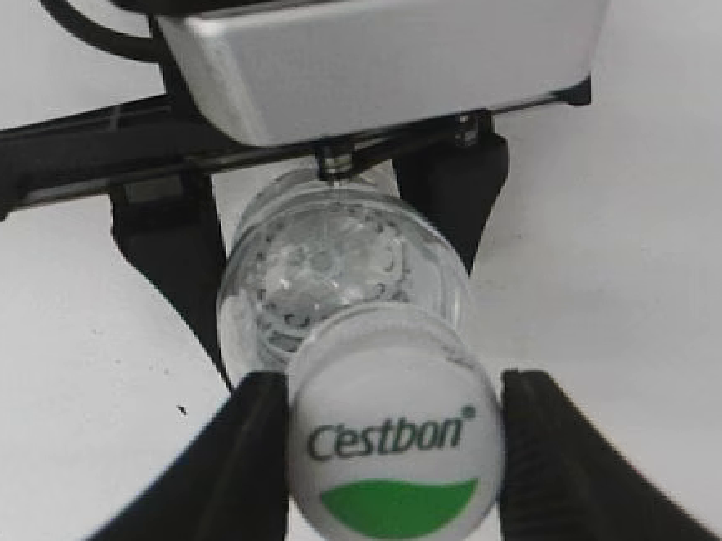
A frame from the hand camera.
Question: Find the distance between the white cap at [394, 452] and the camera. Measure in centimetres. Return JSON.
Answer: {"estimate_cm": 10.8}

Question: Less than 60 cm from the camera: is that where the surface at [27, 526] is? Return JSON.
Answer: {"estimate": true}

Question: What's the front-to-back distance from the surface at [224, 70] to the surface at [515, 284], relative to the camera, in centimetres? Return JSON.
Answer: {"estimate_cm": 17.8}

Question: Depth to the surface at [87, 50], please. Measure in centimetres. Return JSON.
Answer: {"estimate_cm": 27.3}

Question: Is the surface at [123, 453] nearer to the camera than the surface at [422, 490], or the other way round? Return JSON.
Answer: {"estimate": "surface at [422, 490]"}

